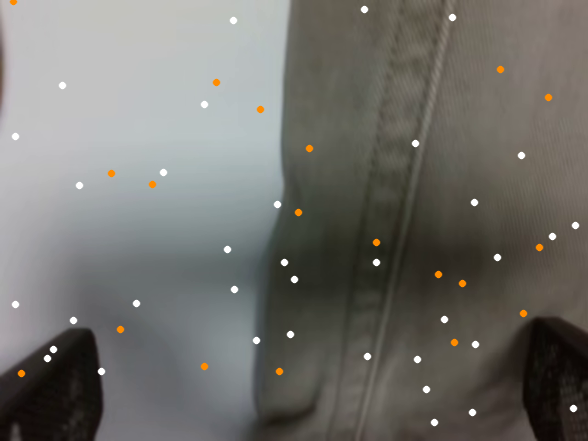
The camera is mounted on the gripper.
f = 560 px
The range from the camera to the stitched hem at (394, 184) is 12.5cm.
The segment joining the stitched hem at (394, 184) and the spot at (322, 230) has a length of 2.0cm.
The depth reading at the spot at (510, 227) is 13.1cm.
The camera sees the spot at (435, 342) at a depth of 14.2cm.
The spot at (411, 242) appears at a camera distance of 13.2cm.
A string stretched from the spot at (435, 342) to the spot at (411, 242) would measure 2.9cm.
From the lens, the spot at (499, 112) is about 12.1cm away.
